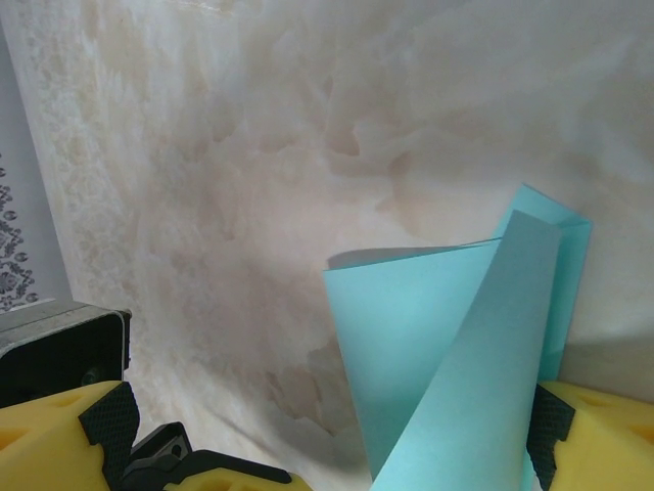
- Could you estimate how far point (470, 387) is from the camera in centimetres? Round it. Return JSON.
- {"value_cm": 8}
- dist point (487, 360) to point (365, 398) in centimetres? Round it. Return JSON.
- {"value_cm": 7}
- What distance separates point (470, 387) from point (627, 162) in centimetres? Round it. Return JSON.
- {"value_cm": 5}
